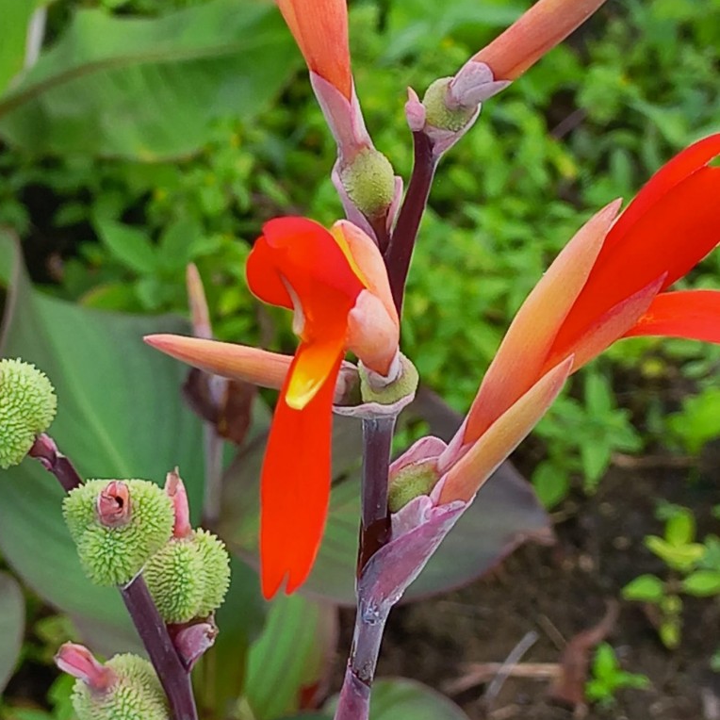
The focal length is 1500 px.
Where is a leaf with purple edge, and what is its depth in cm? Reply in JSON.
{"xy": [340, 539], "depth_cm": 54.3}
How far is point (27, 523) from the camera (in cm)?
54.7
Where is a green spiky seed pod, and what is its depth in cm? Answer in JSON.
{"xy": [122, 536], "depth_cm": 28.0}
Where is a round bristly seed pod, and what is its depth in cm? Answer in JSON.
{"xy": [125, 709], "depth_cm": 30.4}
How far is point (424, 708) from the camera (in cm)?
61.3
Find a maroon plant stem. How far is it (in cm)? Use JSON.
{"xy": [352, 707], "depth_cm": 31.3}
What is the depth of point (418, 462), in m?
0.300
